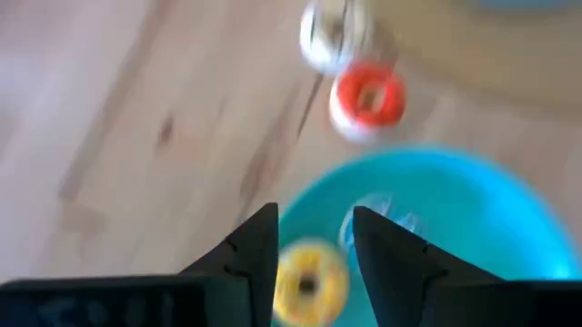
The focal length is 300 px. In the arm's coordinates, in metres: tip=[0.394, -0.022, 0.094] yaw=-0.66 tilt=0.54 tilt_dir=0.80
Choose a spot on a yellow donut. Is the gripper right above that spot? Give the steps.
Yellow donut: pixel (312, 286)
Going straight down, the gripper lands at: (300, 219)
Gap right in the picture ≈ 0.007 m
Gap up in the picture ≈ -0.041 m
Picture right, in the arm's axes = (cos(yaw), sin(yaw)) = (cos(-0.66), sin(-0.66)) = (0.790, -0.613)
Picture up, in the arm's axes = (-sin(yaw), cos(yaw)) = (0.613, 0.790)
Move = gap right · picture right + gap up · picture up = 0.007 · (0.790, -0.613) + (-0.041) · (0.613, 0.790) = (-0.020, -0.037) m
New position = tip + move = (0.394, -0.022) + (-0.020, -0.037) = (0.374, -0.059) m
Length of the move = √((-0.020)² + (-0.037)²) = 0.042 m
Lined up (within 0.02 m)? 0.042 ≥ 0.02, so no
